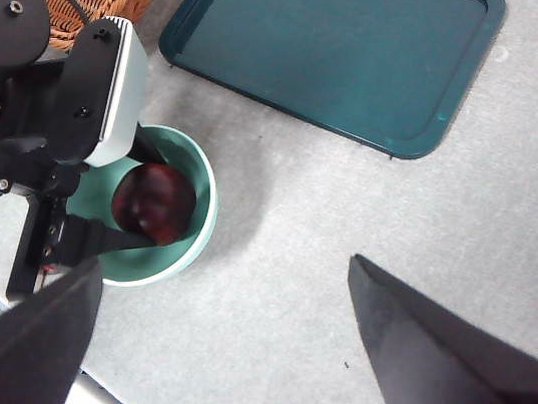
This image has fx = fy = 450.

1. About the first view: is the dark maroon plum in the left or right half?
left
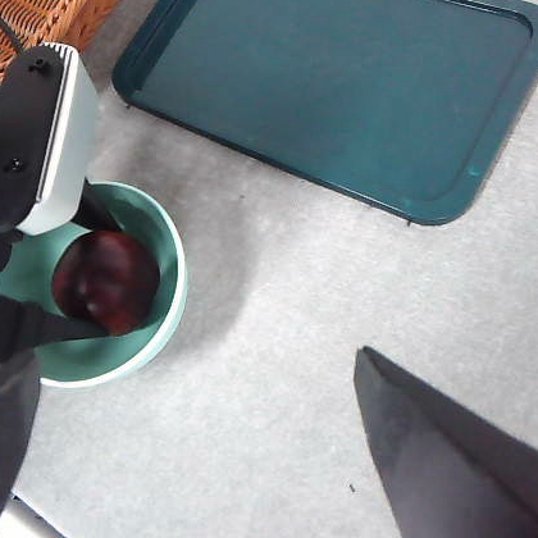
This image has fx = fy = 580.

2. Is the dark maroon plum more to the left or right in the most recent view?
left
